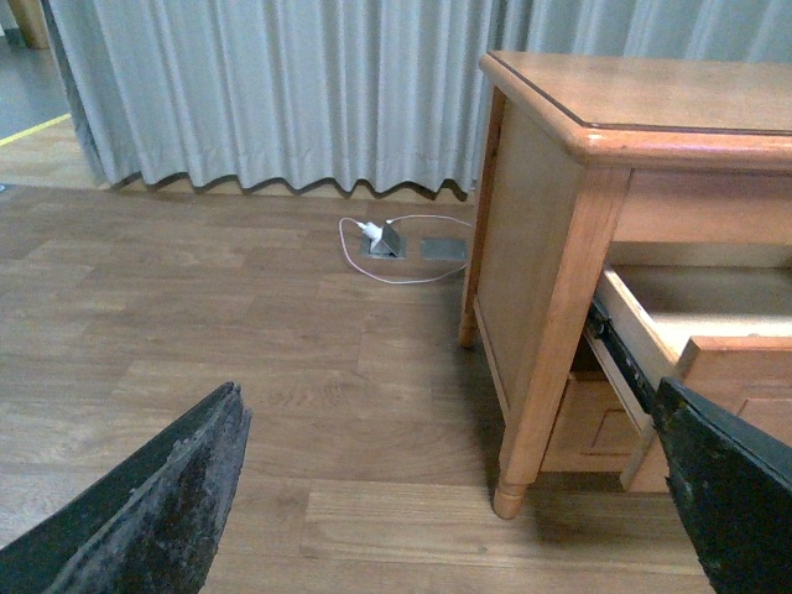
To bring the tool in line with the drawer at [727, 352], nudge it right.
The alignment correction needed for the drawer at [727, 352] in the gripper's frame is 188 mm right and 100 mm down.
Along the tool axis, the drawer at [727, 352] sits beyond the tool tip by 159 mm.
